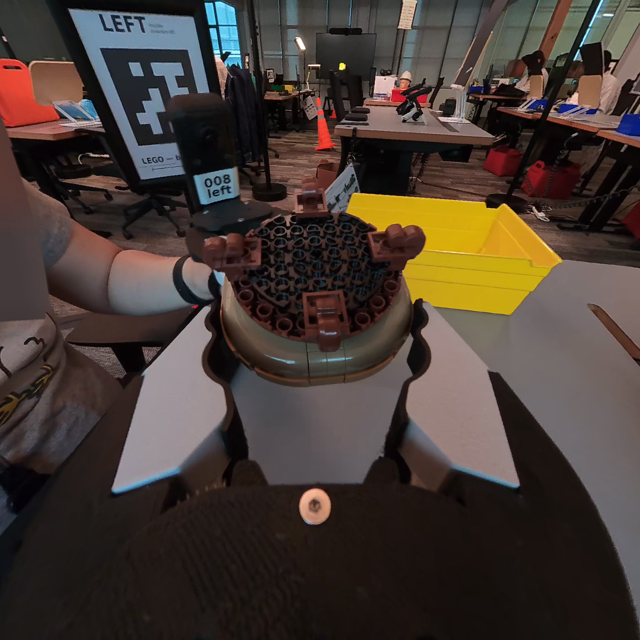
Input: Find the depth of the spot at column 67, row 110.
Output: ~186.8 centimetres
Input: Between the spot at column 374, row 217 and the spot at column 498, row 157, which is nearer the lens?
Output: The spot at column 374, row 217
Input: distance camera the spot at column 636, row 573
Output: ~19.8 centimetres
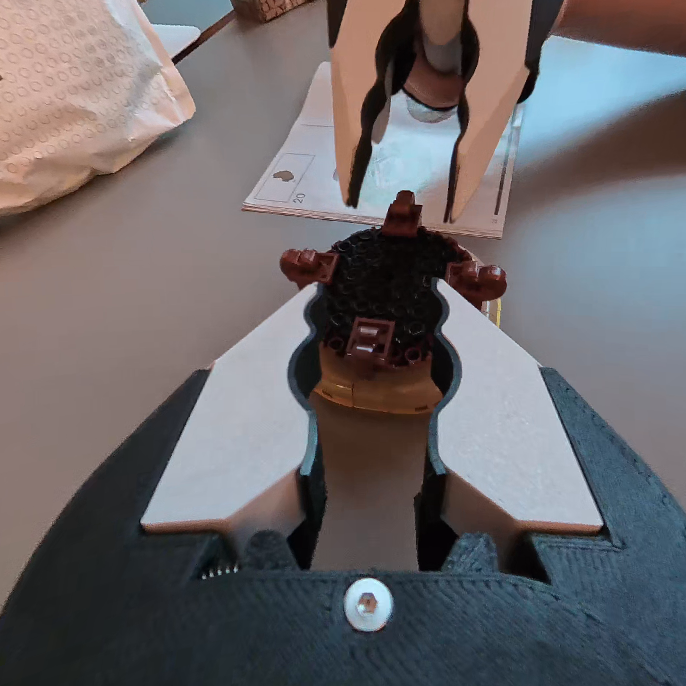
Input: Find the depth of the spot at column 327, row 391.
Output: ~17.6 centimetres
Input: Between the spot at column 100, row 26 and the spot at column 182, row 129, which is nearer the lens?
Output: The spot at column 100, row 26
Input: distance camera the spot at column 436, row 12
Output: ~18.5 centimetres
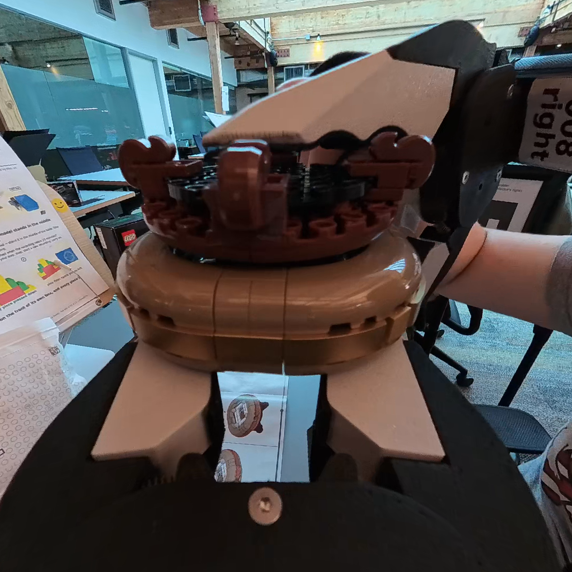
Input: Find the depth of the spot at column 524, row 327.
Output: ~188.1 centimetres
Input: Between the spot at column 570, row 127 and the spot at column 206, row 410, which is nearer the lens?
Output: The spot at column 206, row 410
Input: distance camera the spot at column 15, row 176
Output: ~44.4 centimetres
